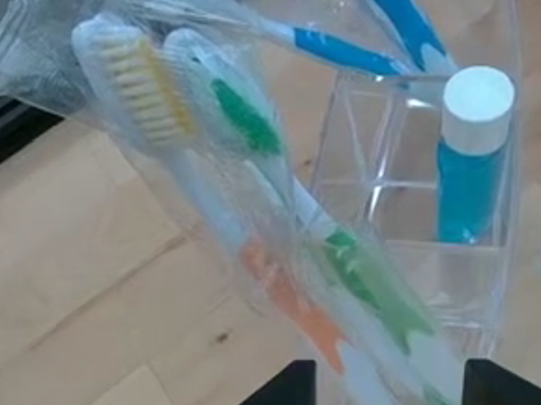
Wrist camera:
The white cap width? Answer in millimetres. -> 21
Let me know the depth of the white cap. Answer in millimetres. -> 195
